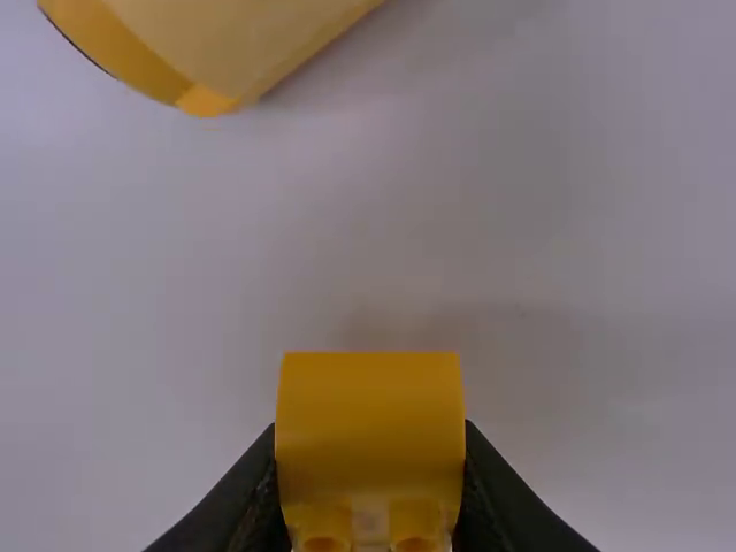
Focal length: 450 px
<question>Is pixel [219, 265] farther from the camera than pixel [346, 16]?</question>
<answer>yes</answer>
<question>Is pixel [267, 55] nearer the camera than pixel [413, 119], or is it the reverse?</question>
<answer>pixel [267, 55]</answer>
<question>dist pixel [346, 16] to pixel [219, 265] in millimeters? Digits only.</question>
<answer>63</answer>
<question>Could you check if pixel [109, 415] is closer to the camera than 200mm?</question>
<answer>yes</answer>
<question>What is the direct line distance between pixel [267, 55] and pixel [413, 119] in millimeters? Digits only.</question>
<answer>33</answer>
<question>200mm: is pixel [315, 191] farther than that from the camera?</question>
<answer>no</answer>
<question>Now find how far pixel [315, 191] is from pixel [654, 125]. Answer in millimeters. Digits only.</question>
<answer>67</answer>
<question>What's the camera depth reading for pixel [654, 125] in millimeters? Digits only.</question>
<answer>83</answer>
